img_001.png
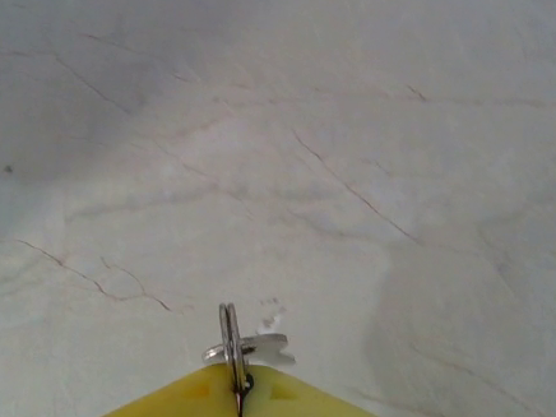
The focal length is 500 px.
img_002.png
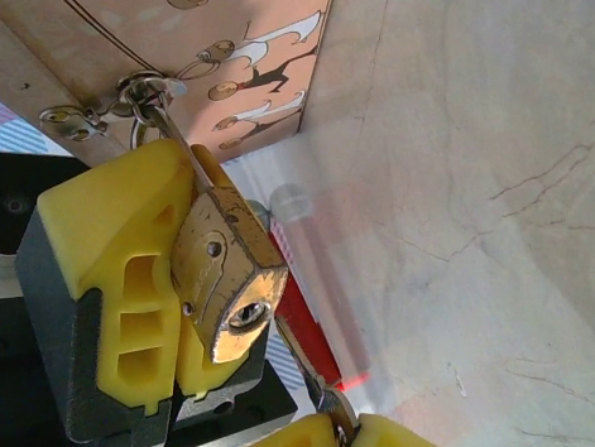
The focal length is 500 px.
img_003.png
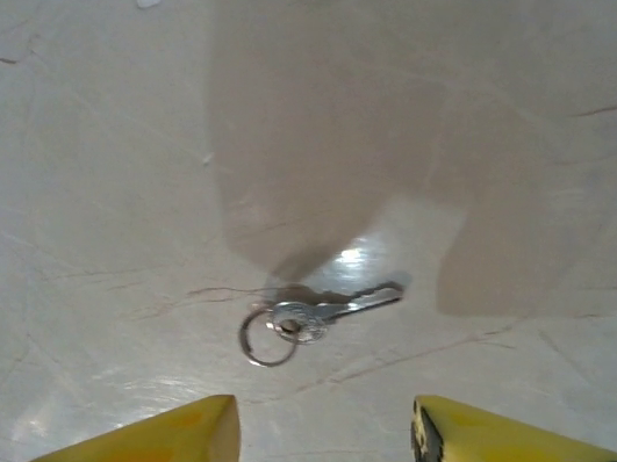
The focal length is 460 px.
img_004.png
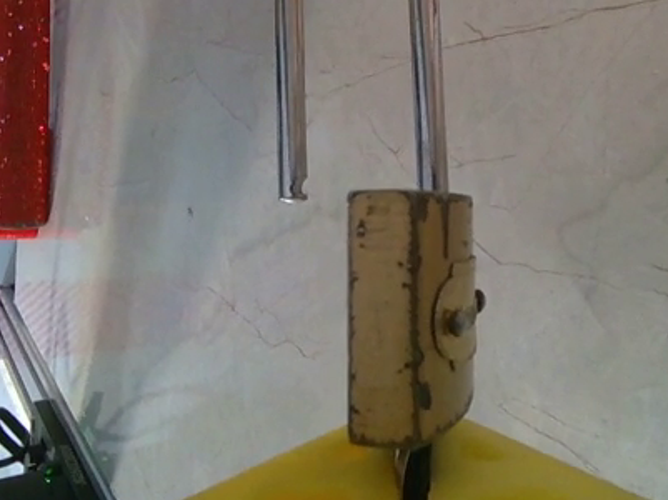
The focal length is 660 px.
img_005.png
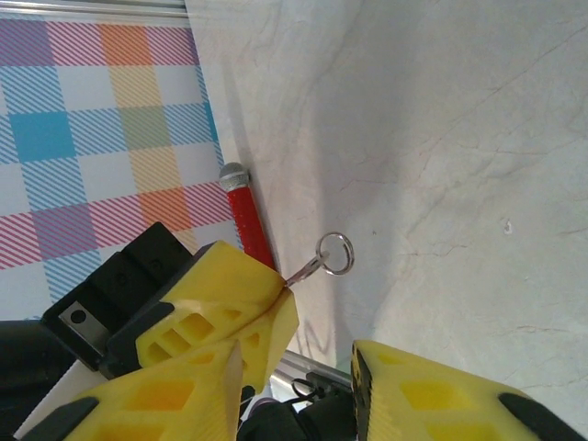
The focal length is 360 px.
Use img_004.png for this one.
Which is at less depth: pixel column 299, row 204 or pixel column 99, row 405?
Pixel column 299, row 204

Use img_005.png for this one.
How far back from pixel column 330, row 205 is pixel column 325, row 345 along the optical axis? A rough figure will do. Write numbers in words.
Eight centimetres

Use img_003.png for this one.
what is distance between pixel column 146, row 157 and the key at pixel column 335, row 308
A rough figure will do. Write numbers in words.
Six centimetres

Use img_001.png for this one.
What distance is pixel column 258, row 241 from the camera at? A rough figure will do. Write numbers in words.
Seventeen centimetres

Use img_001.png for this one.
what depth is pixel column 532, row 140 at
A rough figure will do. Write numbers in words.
Sixteen centimetres

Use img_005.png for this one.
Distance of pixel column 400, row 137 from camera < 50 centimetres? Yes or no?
Yes

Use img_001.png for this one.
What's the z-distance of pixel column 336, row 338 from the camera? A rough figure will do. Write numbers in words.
Sixteen centimetres

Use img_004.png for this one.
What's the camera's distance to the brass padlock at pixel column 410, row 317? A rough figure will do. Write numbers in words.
Seven centimetres

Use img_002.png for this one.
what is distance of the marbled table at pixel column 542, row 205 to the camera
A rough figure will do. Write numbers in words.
Eight centimetres

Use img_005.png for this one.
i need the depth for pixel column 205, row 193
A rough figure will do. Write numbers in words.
Seventy-five centimetres

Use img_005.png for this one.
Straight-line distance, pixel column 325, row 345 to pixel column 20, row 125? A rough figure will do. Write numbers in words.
Sixty-four centimetres

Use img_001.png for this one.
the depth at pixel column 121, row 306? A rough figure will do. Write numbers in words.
Eighteen centimetres

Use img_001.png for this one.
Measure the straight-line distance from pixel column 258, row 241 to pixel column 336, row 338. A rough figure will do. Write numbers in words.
Four centimetres

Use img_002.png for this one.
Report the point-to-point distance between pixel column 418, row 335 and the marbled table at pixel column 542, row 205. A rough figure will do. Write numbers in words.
Eleven centimetres

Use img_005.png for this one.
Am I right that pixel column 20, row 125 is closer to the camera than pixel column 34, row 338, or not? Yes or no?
No

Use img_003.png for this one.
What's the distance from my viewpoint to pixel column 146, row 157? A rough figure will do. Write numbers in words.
Eleven centimetres

